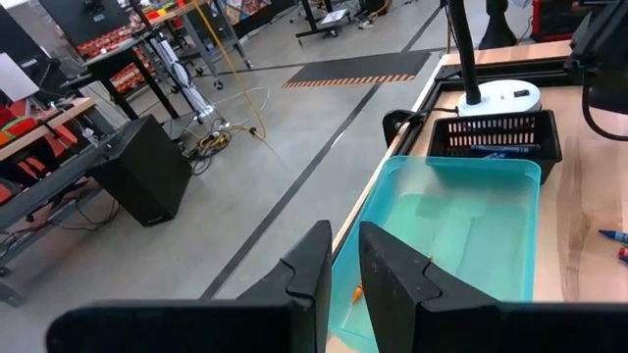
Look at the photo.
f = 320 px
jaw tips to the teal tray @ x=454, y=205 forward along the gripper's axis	30.1cm
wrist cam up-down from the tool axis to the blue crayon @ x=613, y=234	Down by 11.2cm
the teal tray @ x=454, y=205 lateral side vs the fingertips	Right
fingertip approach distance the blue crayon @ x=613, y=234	19.6cm
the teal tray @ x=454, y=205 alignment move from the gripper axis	Right by 17.8cm and down by 12.7cm
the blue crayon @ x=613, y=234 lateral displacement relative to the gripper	Right by 30.1cm
